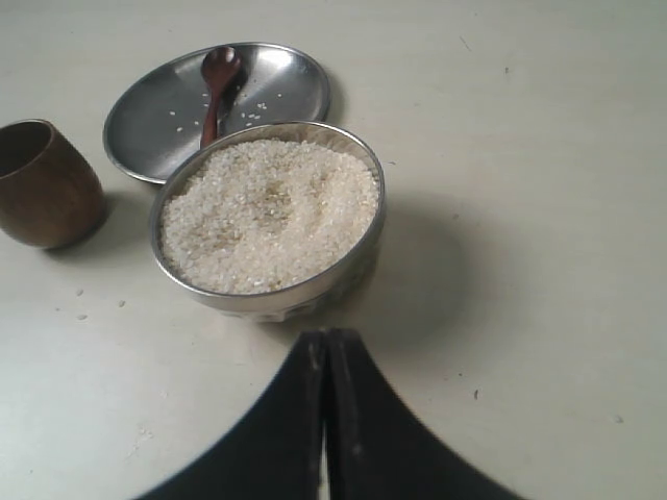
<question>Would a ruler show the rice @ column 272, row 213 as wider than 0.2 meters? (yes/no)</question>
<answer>No</answer>
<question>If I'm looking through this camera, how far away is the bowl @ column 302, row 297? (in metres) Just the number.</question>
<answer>0.258</answer>
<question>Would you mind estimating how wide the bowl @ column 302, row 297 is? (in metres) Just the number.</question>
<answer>0.132</answer>
